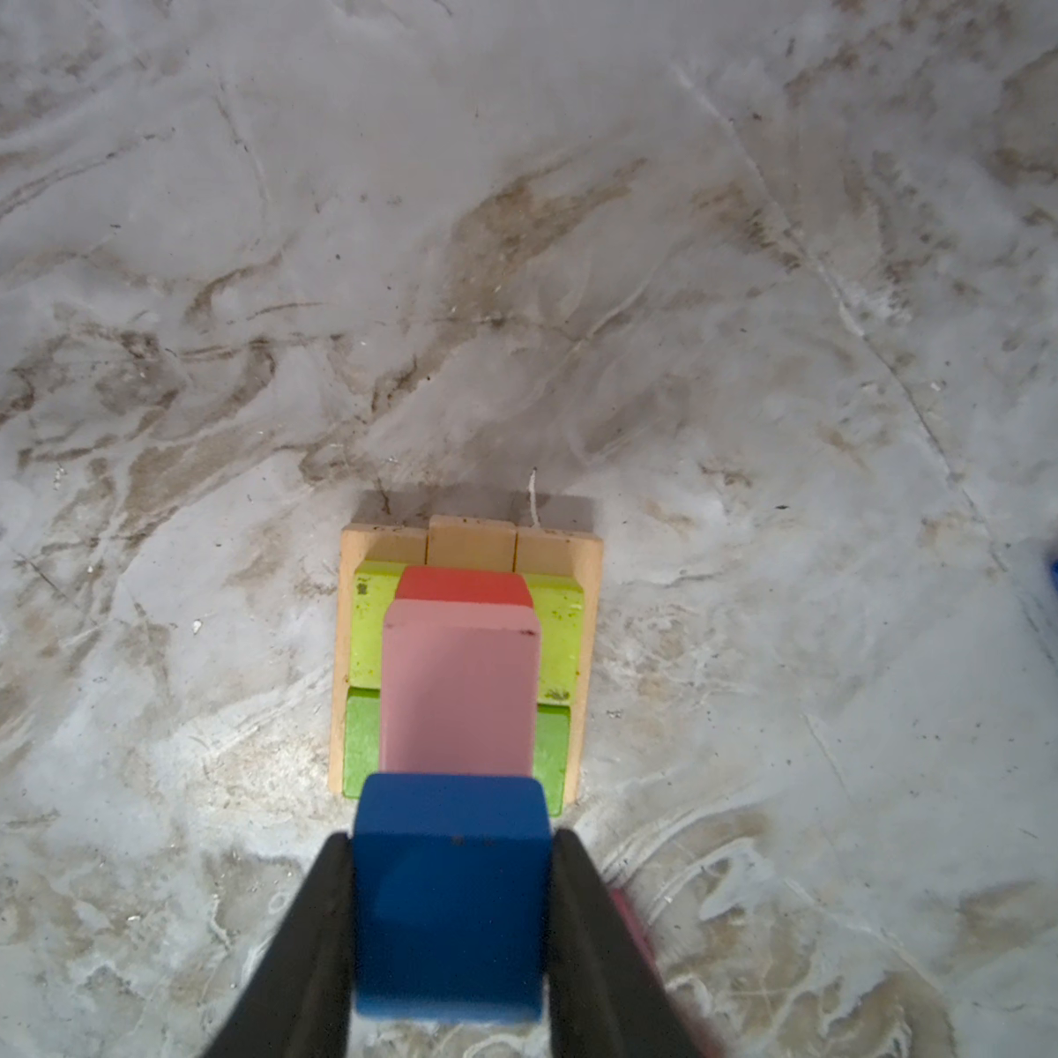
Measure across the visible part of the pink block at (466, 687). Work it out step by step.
Real size ≈ 2.8 cm
Edge pixels: (382, 683), (536, 691)
Size in pixels = √((536 - 382)² + (691 - 683)²) = 154 px
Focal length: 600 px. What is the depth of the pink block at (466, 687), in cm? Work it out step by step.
Depth = focal length · real size / size in pixels = 600 · 2.8 / 154 = 10.9 cm
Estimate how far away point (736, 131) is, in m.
0.164
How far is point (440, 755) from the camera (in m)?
0.109
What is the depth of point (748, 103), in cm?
16.3
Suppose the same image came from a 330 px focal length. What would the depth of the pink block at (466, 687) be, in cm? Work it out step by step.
Depth = focal length · real size / size in pixels = 330 · 2.8 / 154 = 6.0 cm
